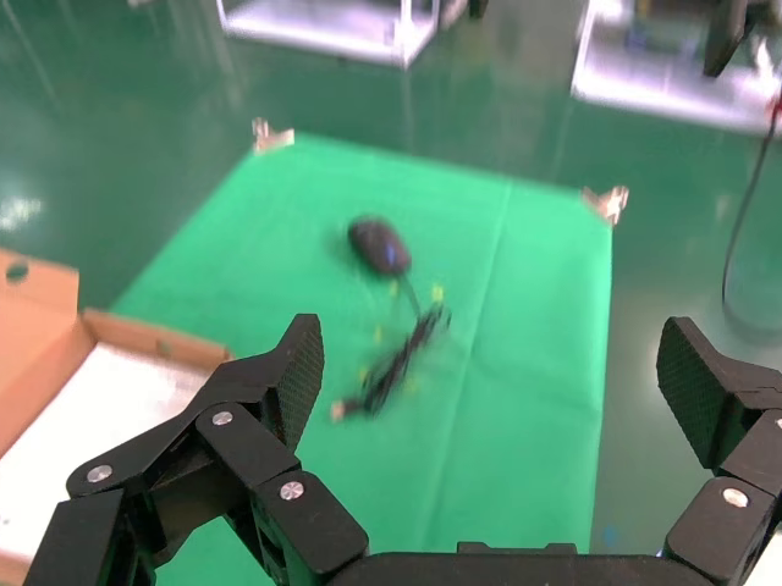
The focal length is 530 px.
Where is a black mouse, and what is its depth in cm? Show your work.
Pixel: (379, 247)
Edges: (356, 220), (405, 273)
Apparent span = sqrt((405 - 356)**2 + (273 - 220)**2) = 72 px
True span ~ 8.9 cm
Depth = focal length * true span / apparent span = 530 * 8.9 / 72 = 65.5 cm
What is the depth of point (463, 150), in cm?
80.1
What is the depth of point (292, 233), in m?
0.662
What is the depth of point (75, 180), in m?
0.703
